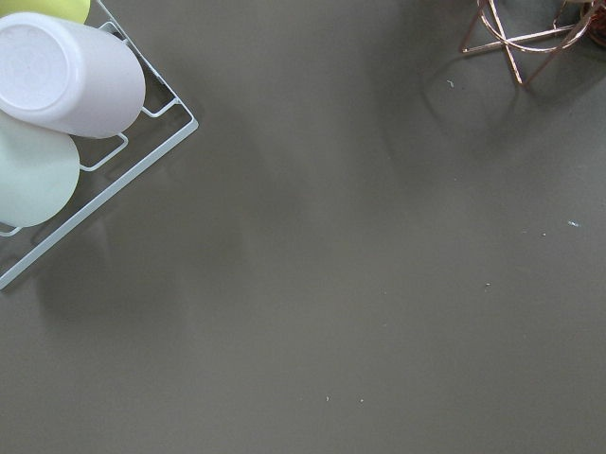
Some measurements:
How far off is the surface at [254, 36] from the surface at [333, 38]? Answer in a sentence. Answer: The real-world distance between the surface at [333, 38] and the surface at [254, 36] is approximately 0.073 m.
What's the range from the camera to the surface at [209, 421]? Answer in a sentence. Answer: Seen from the camera, the surface at [209, 421] lies at a depth of 0.350 m.
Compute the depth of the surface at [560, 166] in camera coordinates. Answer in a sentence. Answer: The surface at [560, 166] appears at a camera distance of 0.366 m.
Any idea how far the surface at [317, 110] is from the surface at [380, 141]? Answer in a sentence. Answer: The vector from the surface at [317, 110] to the surface at [380, 141] has a length of 0.061 m.
